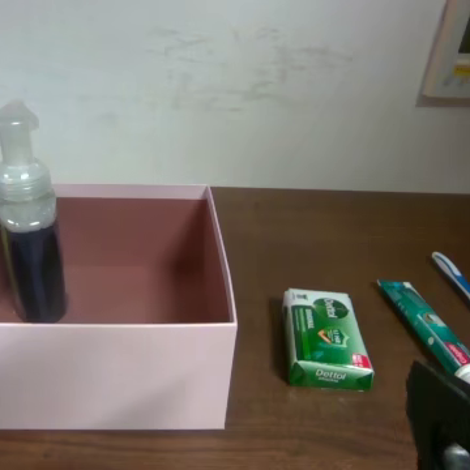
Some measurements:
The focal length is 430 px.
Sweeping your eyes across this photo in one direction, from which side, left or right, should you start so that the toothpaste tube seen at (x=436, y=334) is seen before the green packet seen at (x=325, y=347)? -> right
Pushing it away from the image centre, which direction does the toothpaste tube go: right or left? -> right
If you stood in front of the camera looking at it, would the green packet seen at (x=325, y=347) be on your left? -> yes
